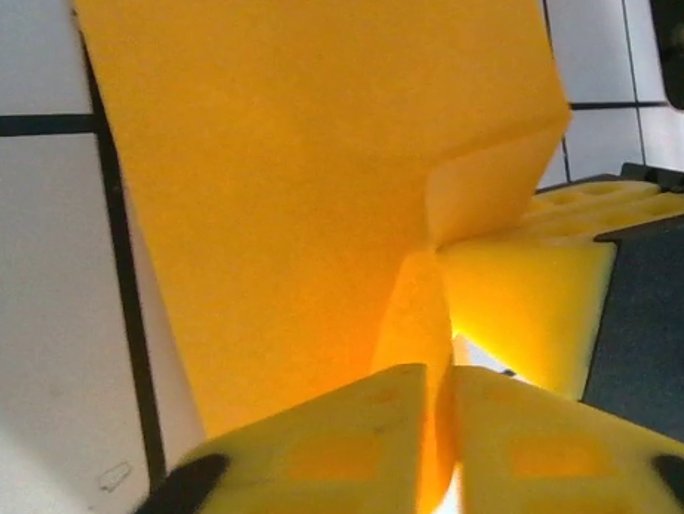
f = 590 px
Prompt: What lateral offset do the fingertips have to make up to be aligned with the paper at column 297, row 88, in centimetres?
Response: Left 3.5 cm

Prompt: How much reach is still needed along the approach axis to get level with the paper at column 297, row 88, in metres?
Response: About 0.073 m

